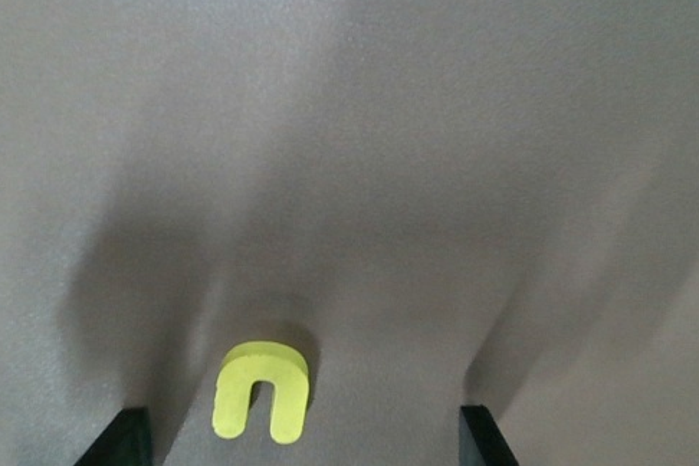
**Question:** Q: in the gripper's frame, how should the end effector translate to align with the small yellow foam letter at <261, 363>? Measure in centimeters.
**Answer:** 0.9 cm left, 2.7 cm up.

